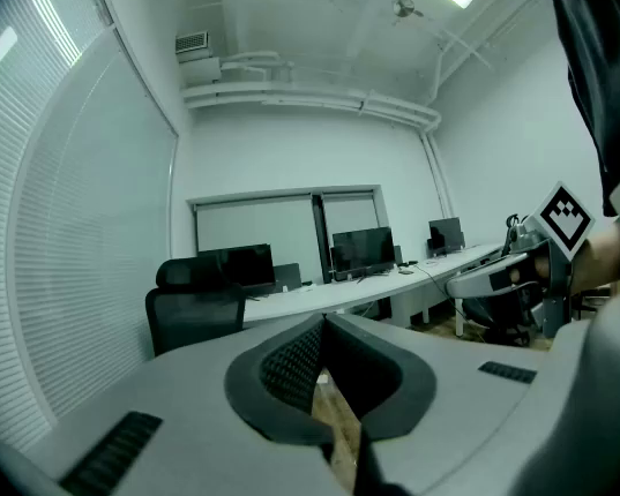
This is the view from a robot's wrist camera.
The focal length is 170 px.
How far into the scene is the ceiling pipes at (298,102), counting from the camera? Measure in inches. Looks like 68.4 inches.
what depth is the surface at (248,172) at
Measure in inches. That's 71.3 inches.
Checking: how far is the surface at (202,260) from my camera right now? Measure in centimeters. Its depth is about 89.5 centimeters.
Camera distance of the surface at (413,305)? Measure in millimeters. Approximately 2033 millimeters.
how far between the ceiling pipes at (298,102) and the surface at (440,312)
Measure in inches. I'd say 135.7 inches.
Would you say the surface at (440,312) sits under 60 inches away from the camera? No.
